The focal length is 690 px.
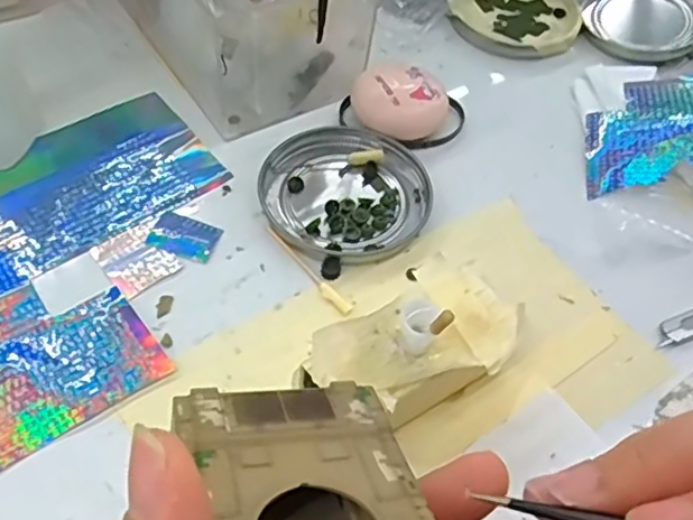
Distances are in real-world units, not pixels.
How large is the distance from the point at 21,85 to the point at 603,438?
0.295 m

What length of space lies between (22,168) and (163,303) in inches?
4.11

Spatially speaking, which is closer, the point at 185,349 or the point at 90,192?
the point at 185,349

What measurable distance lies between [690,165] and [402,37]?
171 millimetres

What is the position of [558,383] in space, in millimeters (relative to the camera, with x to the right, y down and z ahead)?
(85, 50, 277)

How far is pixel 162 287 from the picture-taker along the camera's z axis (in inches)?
11.40

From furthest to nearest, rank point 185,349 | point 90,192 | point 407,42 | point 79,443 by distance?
point 407,42 → point 90,192 → point 185,349 → point 79,443

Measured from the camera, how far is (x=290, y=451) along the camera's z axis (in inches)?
6.03

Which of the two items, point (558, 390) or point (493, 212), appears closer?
point (558, 390)

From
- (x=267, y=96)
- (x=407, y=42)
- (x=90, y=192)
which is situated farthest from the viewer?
(x=407, y=42)

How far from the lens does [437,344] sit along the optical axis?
0.246 m

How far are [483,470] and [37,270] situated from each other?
20.6cm

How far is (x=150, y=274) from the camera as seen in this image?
29.2cm

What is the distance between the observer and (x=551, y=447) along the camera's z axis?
10.30 inches

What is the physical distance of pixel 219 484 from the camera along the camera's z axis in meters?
0.142

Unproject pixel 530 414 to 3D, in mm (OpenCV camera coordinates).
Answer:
(72, 60, 268)

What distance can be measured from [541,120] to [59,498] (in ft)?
0.955

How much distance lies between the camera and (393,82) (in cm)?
34.4

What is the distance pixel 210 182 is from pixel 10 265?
3.68 inches

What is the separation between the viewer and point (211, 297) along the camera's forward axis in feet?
0.949

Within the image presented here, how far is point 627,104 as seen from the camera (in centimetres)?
36.9

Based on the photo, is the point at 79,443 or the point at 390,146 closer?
the point at 79,443

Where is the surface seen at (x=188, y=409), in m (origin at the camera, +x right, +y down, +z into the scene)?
(-0.036, 0.035, 0.159)
